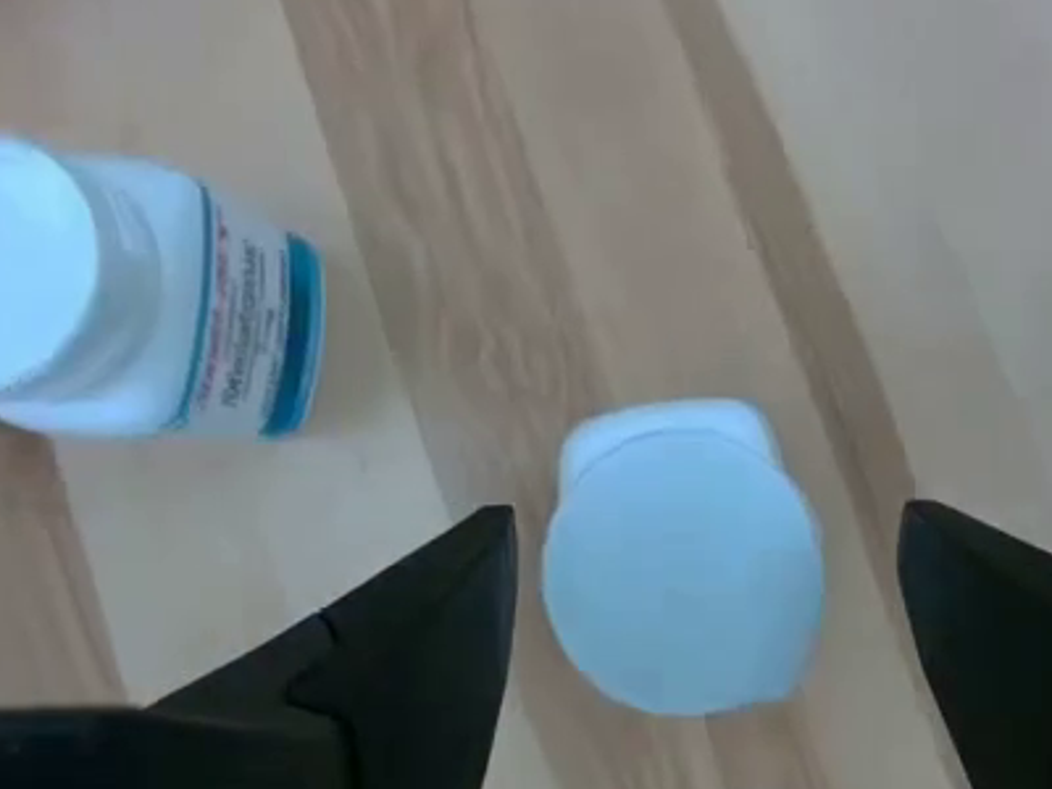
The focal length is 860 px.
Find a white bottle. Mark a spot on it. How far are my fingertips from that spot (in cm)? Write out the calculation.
Where the fingertips would meet: pixel (708, 546), depth ≈ 11.0 cm
White bottle: pixel (80, 295), depth ≈ 12.3 cm
Forward = object depth − fingertip depth = 12.3 − 11.0 = 1.3 cm
Right of the fingertips ≈ -9.0 cm
Down from the fingertips ≈ -3.4 cm
Distance = √(forward² + right² + down²) = √(1.3² + (-9.0)² + (-3.4)²) = 9.7 cm
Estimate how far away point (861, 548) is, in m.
0.199
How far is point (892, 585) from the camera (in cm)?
19.9
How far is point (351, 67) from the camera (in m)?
0.211
